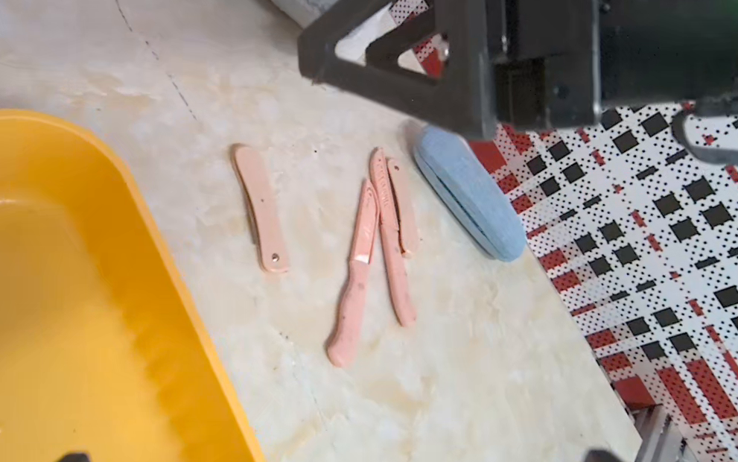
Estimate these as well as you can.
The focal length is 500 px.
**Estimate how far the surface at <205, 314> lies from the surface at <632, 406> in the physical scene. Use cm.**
57.7 centimeters.

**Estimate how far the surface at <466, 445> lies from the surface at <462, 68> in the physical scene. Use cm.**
34.0 centimeters.

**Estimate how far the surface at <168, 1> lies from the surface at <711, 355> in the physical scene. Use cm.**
65.9 centimeters.

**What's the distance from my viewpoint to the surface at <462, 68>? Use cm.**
14.9 centimeters.

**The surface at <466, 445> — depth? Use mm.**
418 millimeters.

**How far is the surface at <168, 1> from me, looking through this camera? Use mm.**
397 millimeters.

